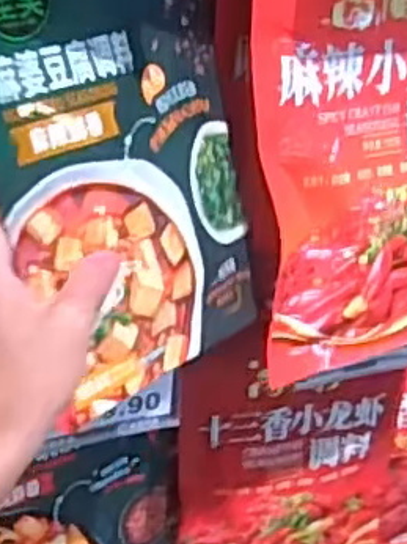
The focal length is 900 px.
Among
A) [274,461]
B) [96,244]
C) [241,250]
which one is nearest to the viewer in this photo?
[96,244]

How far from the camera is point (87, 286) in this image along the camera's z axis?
389mm

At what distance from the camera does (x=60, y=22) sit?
0.403m

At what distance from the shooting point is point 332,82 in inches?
19.53

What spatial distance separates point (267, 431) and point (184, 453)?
6.3 cm

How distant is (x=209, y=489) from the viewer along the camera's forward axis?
683mm

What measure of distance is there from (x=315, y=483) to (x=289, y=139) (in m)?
0.320

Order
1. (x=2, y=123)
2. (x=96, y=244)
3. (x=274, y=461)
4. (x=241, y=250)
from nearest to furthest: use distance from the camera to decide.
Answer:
(x=2, y=123)
(x=96, y=244)
(x=241, y=250)
(x=274, y=461)

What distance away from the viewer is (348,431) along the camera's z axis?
69.5 centimetres

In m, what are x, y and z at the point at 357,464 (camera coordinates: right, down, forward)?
(0.119, 0.150, 0.714)

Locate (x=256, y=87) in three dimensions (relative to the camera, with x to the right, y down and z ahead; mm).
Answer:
(28, -97, 474)

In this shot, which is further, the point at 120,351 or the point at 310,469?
the point at 310,469

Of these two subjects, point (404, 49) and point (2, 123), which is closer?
point (2, 123)

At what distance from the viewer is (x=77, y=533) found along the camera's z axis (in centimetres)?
63.5

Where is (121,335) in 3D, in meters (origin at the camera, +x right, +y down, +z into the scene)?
(-0.039, 0.031, 0.432)

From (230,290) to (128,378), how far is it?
0.089 m

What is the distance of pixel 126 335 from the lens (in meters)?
0.434

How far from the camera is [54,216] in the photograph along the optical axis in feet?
1.306

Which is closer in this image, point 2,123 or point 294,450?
point 2,123

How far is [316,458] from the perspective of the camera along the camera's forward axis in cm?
69.6

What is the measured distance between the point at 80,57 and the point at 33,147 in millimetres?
53

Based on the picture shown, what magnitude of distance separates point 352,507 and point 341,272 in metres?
0.291

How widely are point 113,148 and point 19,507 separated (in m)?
0.294
